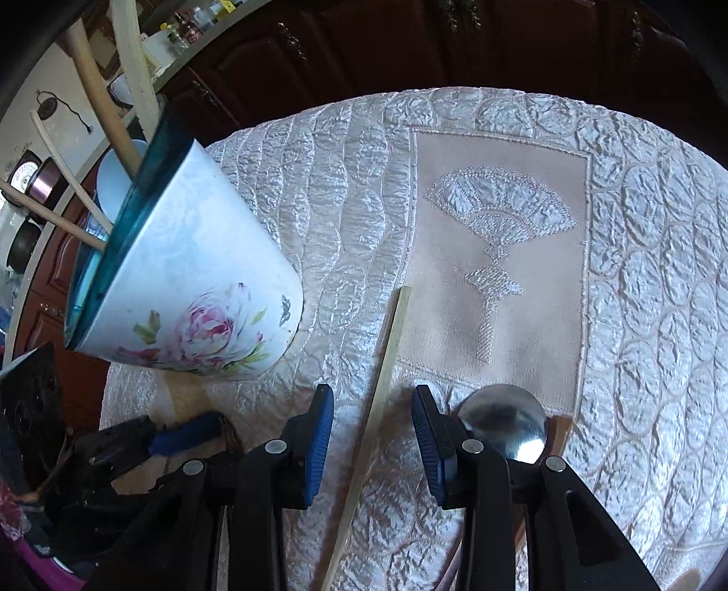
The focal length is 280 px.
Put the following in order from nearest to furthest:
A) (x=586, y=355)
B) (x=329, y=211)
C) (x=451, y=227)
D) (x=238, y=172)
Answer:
(x=586, y=355)
(x=451, y=227)
(x=329, y=211)
(x=238, y=172)

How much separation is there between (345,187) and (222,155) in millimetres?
141

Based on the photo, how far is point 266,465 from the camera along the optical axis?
0.07 meters

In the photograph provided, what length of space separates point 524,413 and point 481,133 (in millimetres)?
130

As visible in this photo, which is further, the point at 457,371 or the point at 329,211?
the point at 329,211

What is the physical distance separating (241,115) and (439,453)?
1055 mm

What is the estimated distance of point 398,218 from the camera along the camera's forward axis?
0.449 ft

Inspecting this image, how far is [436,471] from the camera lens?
0.07 m

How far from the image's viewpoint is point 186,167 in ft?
0.21

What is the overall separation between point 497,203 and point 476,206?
1.1 centimetres

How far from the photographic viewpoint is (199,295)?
0.08 metres

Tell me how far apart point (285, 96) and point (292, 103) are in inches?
1.41

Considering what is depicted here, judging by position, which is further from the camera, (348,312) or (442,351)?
(348,312)

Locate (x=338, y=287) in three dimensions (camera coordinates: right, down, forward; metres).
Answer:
(-0.015, -0.018, 0.144)

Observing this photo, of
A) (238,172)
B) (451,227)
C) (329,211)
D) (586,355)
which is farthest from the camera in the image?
(238,172)

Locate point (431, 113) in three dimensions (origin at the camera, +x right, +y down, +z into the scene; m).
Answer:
(0.035, -0.113, 0.117)

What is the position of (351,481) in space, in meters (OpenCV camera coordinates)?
(-0.007, 0.068, 0.107)

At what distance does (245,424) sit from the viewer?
0.456ft

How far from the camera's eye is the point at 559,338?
96mm

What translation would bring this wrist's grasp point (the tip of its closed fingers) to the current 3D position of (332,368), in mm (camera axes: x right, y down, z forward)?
(-17, -15, 1)

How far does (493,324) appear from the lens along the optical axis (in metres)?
0.11

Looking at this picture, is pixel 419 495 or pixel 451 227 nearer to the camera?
pixel 419 495

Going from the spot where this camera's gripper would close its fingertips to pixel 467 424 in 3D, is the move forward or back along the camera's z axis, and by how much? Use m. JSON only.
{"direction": "back", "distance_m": 0.029}

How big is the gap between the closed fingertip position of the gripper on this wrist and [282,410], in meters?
0.04

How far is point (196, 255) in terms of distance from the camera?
77 millimetres

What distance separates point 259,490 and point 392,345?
81 millimetres

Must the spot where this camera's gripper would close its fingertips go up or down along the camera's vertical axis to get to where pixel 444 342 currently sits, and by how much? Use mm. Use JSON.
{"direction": "up", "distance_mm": 28}
